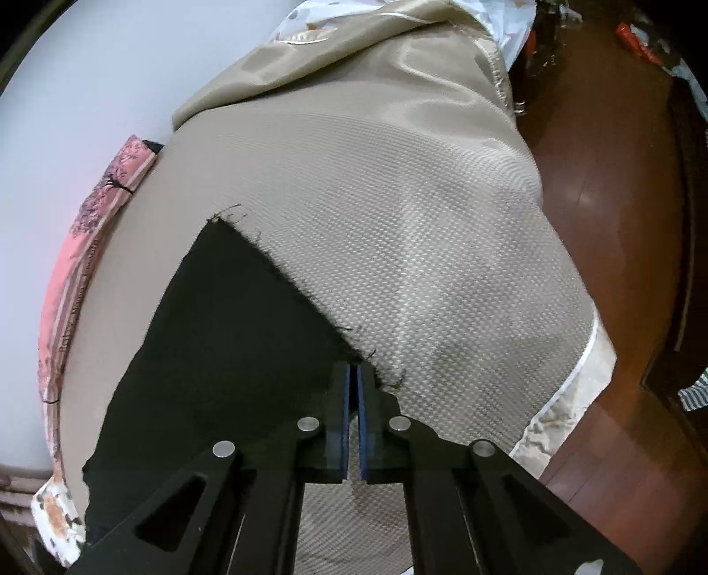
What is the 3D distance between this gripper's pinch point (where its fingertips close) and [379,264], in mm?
59

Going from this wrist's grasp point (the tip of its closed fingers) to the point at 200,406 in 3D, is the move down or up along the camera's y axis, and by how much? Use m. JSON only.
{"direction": "down", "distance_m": 0.042}

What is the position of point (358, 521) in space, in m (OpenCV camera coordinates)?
(0.003, 0.114, 0.107)

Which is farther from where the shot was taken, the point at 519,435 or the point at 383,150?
the point at 383,150

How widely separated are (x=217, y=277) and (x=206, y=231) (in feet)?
0.181

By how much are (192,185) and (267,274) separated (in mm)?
189

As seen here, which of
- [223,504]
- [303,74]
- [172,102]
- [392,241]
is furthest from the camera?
[172,102]

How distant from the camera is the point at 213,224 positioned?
0.679ft

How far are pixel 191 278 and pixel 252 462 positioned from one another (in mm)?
180

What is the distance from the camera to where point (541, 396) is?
10.6 cm

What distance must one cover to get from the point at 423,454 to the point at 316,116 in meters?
0.255

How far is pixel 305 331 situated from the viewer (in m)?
0.148

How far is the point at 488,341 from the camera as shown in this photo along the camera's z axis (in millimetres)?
119

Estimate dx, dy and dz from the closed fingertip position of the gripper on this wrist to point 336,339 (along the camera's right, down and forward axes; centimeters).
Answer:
(-0.9, -1.6, 1.2)

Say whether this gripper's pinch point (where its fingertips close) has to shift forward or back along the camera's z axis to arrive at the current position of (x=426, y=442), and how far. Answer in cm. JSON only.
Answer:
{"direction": "back", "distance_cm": 5.6}

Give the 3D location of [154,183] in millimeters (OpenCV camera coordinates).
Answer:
(-311, -184, 319)

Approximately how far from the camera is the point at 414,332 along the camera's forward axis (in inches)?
5.09

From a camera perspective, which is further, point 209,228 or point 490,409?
point 209,228

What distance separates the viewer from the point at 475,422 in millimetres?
111

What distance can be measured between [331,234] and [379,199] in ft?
0.117

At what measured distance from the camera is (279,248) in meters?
0.171

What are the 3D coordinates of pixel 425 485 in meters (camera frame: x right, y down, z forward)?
(0.018, 0.047, 0.056)

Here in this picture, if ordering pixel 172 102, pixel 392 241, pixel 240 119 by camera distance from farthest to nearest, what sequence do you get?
pixel 172 102
pixel 240 119
pixel 392 241

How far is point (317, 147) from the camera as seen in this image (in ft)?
0.614

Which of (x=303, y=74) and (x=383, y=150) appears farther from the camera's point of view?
(x=303, y=74)

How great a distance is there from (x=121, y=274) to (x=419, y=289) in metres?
0.382

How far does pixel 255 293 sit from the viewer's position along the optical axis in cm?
16.7
